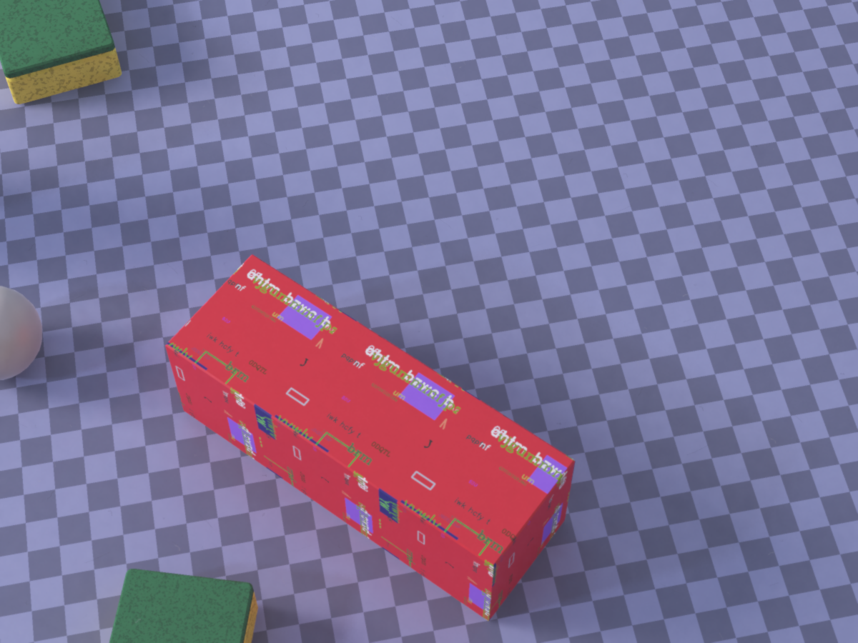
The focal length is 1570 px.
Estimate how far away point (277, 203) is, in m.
0.870
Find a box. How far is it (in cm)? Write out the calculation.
Position in the image: (372, 434)
Edge pixels: (198, 311), (542, 548)
Apparent size = sqrt((542 - 198)^2 + (548 - 311)^2) = 418 px
True size ≈ 20.0 cm
Distance = focal length * true size / apparent size = 1570 * 20.0 / 418 = 75.1 cm
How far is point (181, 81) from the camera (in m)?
0.915
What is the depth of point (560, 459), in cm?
71.3
